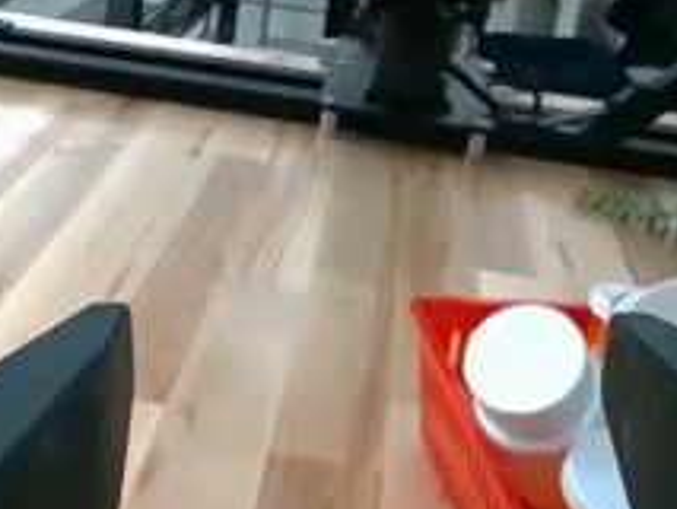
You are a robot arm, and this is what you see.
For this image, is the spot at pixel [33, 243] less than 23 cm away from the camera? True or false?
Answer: false
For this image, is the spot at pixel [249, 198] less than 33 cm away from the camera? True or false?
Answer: false
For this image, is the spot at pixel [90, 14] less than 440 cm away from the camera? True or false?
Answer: true
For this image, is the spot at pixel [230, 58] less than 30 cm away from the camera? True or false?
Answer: false
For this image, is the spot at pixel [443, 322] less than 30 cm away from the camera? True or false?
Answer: false
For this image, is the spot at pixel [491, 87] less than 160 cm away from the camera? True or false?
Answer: true
